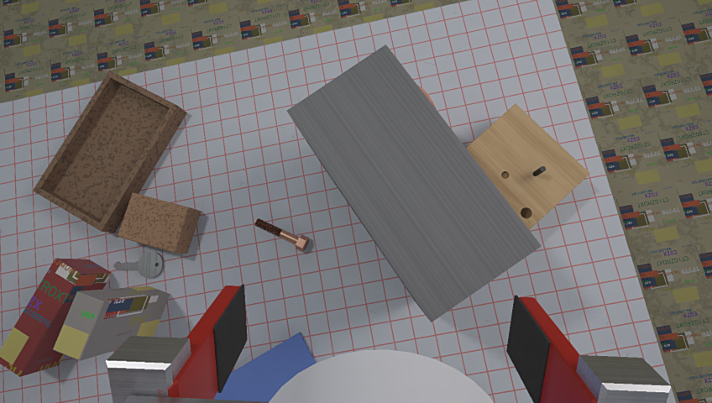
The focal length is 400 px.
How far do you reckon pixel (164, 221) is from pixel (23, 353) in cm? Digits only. 15.4
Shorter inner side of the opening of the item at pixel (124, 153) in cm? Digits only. 7.2
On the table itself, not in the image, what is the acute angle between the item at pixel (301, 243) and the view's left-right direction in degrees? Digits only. 25
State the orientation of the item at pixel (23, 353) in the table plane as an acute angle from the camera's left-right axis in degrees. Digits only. 63
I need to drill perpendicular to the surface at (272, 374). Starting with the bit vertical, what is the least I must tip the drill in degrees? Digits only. 8
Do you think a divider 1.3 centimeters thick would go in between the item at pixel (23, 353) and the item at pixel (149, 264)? No.
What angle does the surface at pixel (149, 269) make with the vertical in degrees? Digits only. 90
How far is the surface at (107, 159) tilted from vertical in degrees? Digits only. 90
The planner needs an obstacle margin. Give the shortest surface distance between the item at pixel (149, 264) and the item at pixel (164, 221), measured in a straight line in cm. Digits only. 0.7
